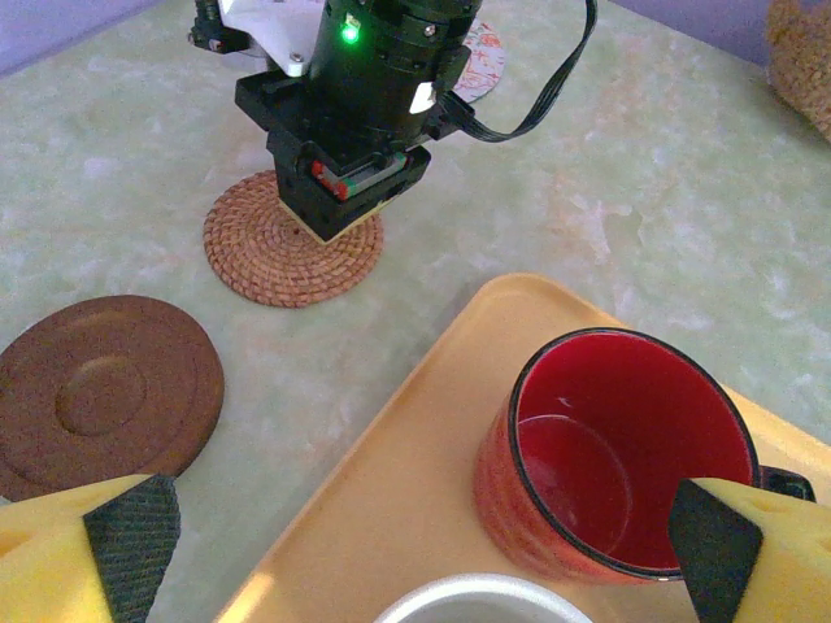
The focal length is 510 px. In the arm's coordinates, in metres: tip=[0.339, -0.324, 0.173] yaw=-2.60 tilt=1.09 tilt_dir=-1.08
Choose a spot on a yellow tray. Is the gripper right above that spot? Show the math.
Yellow tray: at (387, 526)
Spot straight below the gripper: (389, 567)
Error right in the picture ≈ -0.001 m
Error up in the picture ≈ 0.017 m
Picture right, in the arm's axes = (cos(yaw), sin(yaw)) = (cos(-2.60), sin(-2.60)) = (-0.857, -0.516)
Picture up, in the arm's axes = (-sin(yaw), cos(yaw)) = (0.516, -0.857)
Move = error right × picture right + error up × picture up = -0.001 × (-0.857, -0.516) + 0.017 × (0.516, -0.857) = (0.010, -0.014) m
Goal = tip + move = (0.339, -0.324) + (0.010, -0.014) = (0.349, -0.338) m
Distance to move = √(0.010² + (-0.014)²) = 0.017 m
Lined up (within 0.02 m)? 0.017 < 0.02, so yes
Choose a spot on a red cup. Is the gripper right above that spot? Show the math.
Red cup: at (610, 418)
Spot straight below the gripper: (389, 567)
Error right in the picture ≈ 0.102 m
Error up in the picture ≈ 0.063 m
Picture right, in the arm's axes = (cos(yaw), sin(yaw)) = (cos(-2.60), sin(-2.60)) = (-0.857, -0.516)
Picture up, in the arm's axes = (-sin(yaw), cos(yaw)) = (0.516, -0.857)
Move = error right × picture right + error up × picture up = 0.102 × (-0.857, -0.516) + 0.063 × (0.516, -0.857) = (-0.055, -0.107) m
Goal = tip + move = (0.339, -0.324) + (-0.055, -0.107) = (0.284, -0.431) m
Distance to move = √((-0.055)² + (-0.107)²) = 0.120 m
Lined up (within 0.02 m)? 0.120 ≥ 0.02, so no
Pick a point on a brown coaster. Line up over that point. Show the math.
Brown coaster: at (264, 253)
Spot straight below the gripper: (389, 567)
Error right in the picture ≈ -0.080 m
Error up in the picture ≈ 0.165 m
Picture right, in the arm's axes = (cos(yaw), sin(yaw)) = (cos(-2.60), sin(-2.60)) = (-0.857, -0.516)
Picture up, in the arm's axes = (-sin(yaw), cos(yaw)) = (0.516, -0.857)
Move = error right × picture right + error up × picture up = -0.080 × (-0.857, -0.516) + 0.165 × (0.516, -0.857) = (0.154, -0.100) m
Goal = tip + move = (0.339, -0.324) + (0.154, -0.100) = (0.493, -0.424) m
Distance to move = √(0.154² + (-0.100)²) = 0.184 m
Already lined up (within 0.02 m)? 0.184 ≥ 0.02, so no
